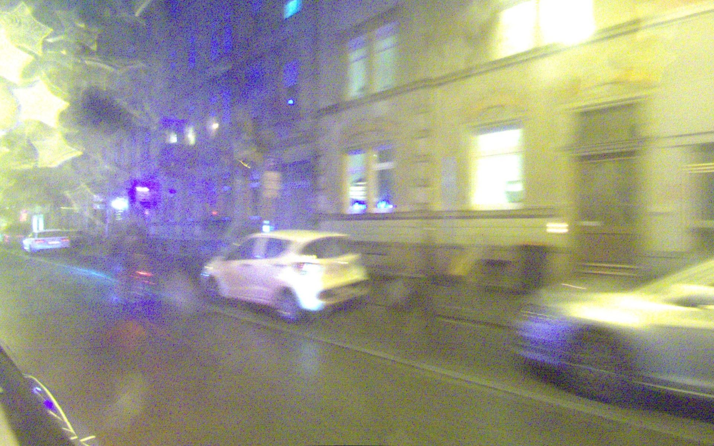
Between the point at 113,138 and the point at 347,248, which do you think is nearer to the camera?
the point at 347,248

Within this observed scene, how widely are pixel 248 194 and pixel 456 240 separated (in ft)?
31.5

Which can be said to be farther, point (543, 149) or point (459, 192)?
point (459, 192)

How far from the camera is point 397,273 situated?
9.99 metres

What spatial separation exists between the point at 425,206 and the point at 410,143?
1725mm

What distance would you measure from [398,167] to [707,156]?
614 centimetres

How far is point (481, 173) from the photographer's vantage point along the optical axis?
929 cm

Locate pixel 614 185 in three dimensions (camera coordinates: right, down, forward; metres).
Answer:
(5.14, -0.69, 7.24)

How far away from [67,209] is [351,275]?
129ft

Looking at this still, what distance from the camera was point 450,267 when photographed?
9.16m

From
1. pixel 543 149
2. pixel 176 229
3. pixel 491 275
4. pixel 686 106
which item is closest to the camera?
pixel 686 106

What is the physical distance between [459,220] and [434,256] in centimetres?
110

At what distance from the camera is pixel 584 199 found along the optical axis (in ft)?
24.8

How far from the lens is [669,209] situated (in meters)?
6.49

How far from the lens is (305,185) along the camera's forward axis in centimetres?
1324

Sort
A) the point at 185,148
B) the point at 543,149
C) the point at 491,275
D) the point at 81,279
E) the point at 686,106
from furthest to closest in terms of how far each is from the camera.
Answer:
1. the point at 185,148
2. the point at 81,279
3. the point at 491,275
4. the point at 543,149
5. the point at 686,106

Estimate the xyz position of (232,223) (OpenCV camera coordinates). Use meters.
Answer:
(-5.04, 0.07, 15.78)

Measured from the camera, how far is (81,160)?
32.0 metres

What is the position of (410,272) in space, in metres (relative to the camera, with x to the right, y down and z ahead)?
(1.54, 1.31, 9.76)

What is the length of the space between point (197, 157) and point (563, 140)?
629 inches

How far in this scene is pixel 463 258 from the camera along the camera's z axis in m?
8.94

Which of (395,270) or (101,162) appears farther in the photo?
(101,162)

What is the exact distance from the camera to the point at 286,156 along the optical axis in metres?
13.5
